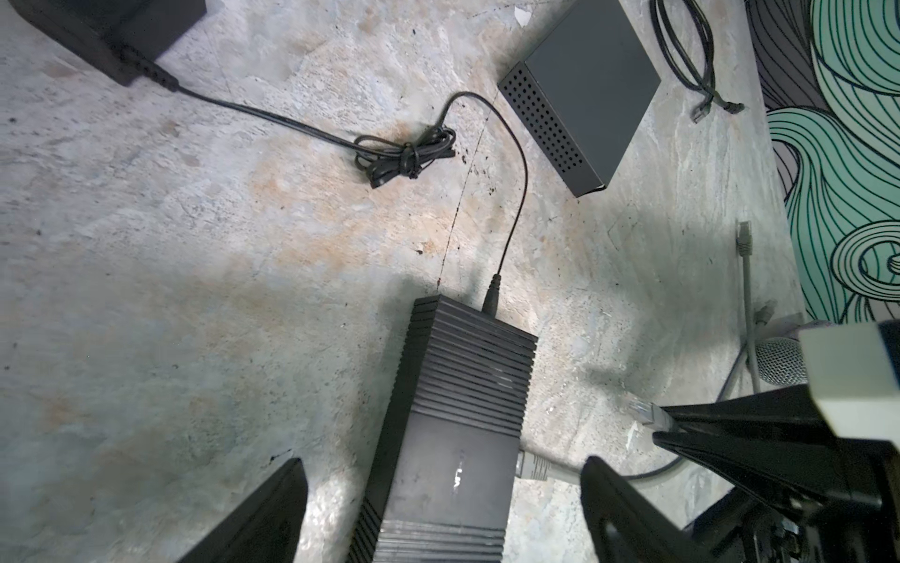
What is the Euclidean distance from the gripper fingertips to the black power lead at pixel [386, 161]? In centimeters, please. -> 12.7
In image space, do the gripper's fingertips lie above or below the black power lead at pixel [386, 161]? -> below
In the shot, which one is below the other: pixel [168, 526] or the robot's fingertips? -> pixel [168, 526]
